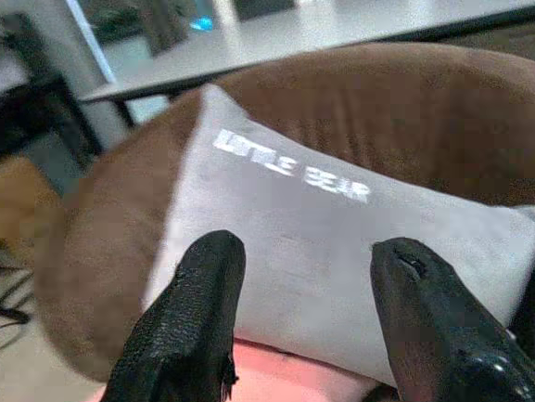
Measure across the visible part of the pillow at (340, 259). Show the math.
Physical span: about 21.0 cm
Edges: (309, 357), (370, 171)
Span in the image = sqrt((370 - 309)^2 + (357 - 171)^2) = 196 px
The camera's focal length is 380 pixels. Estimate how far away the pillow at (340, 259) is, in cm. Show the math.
Distance = focal length * physical span / span in the image = 380 * 21.0 / 196 = 40.7 cm
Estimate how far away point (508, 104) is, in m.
0.49
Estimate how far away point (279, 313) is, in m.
0.38
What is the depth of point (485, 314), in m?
0.07
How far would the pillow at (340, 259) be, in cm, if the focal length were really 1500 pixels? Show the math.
Distance = focal length * physical span / span in the image = 1500 * 21.0 / 196 = 160.7 cm
